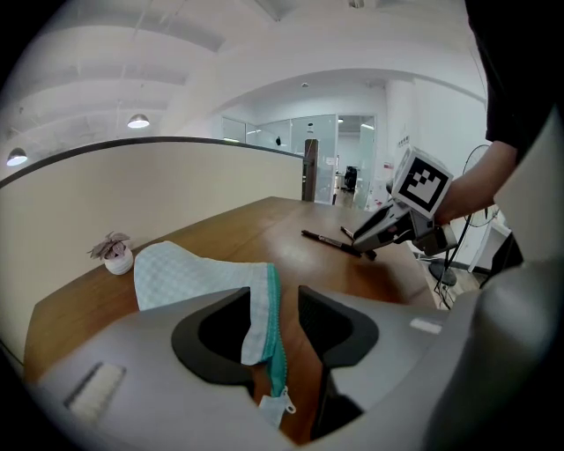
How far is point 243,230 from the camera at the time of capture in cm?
35.1

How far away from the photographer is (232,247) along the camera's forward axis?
0.275 m

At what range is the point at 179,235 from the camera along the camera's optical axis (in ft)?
1.039

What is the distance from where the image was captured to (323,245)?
0.285 meters

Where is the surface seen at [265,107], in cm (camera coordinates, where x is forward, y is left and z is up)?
(322.8, 41.5, 349.1)

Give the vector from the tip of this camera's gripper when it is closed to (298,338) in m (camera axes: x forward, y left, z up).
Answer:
(0.005, -0.012, -0.071)

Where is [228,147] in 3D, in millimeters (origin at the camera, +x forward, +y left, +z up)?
(448, 193, 288)

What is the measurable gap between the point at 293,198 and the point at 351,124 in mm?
3591

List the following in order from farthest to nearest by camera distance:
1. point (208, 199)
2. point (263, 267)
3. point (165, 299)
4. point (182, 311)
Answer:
1. point (208, 199)
2. point (263, 267)
3. point (165, 299)
4. point (182, 311)

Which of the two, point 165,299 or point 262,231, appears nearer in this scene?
point 165,299

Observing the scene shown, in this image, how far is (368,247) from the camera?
208mm

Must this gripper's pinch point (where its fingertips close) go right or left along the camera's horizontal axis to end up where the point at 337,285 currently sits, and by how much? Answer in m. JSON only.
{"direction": "right", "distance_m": 0.079}

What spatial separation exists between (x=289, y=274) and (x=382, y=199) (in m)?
2.736

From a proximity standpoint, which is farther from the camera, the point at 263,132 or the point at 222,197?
the point at 263,132

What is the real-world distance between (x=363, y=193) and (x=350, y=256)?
3729 millimetres

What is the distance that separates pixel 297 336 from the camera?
0.387 feet

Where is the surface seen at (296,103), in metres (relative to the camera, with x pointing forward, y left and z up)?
(2.855, -0.458, 3.236)

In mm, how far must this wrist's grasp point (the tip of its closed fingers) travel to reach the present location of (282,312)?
67

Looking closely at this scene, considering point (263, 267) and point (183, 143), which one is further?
point (183, 143)

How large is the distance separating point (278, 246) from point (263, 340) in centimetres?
19.4

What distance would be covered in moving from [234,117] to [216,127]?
0.705m

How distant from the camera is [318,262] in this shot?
23.2 cm

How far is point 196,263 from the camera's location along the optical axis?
165 mm

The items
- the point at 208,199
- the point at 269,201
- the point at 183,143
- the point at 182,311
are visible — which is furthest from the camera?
the point at 269,201

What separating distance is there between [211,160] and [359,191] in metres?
3.873

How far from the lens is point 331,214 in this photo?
1.570 feet

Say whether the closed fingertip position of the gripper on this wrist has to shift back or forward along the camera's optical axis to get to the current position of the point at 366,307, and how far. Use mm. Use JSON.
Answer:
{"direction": "back", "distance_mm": 58}
